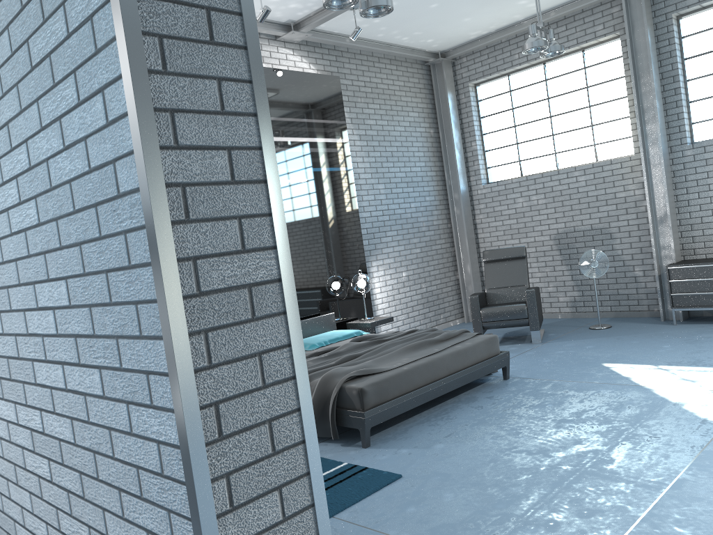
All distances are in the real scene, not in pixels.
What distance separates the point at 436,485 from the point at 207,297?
8.79 ft

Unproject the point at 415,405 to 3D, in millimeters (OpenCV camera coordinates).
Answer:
(444, 1037, 4658)

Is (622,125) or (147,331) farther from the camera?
(622,125)

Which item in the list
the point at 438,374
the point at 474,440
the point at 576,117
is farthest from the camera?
the point at 576,117

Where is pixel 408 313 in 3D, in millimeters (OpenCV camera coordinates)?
(714, 628, 8502)

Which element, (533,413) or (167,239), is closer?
(167,239)

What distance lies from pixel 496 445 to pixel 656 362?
7.58 feet

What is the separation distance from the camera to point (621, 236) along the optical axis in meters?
7.78

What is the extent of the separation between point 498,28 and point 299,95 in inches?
120

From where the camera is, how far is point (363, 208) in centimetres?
802

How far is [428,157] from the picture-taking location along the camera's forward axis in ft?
29.7

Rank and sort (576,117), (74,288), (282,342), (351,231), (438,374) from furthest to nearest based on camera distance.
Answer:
(576,117) → (351,231) → (438,374) → (74,288) → (282,342)

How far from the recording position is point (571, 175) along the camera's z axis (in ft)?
26.7

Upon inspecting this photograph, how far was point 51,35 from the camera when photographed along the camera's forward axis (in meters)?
1.37

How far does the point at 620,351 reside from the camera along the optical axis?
6087 mm

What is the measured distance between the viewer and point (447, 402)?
16.9ft

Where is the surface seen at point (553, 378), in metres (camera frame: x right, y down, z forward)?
(1.73, 0.98, 5.44)

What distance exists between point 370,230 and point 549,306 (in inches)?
109

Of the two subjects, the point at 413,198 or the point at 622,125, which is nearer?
the point at 622,125

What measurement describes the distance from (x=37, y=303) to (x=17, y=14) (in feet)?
2.40

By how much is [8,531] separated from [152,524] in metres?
1.23

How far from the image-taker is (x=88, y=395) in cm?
149

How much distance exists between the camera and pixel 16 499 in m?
2.06
